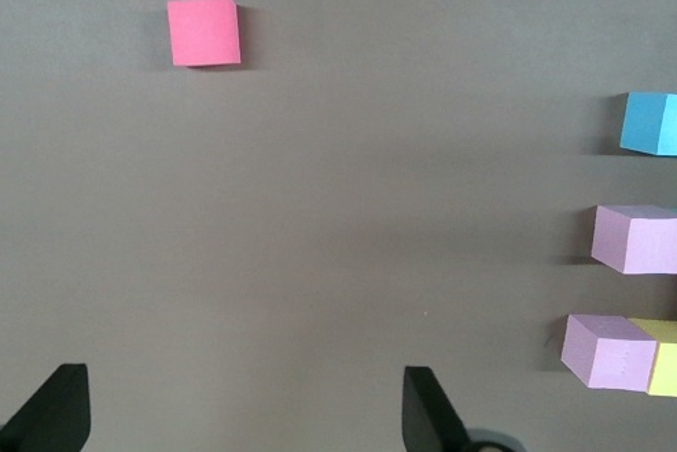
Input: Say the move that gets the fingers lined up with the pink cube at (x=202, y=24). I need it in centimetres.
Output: Left by 6.2 cm; up by 19.3 cm.
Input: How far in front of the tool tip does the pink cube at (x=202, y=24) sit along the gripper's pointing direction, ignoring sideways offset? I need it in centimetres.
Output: 35.3 cm.
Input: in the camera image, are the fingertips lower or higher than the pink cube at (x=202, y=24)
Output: Lower.
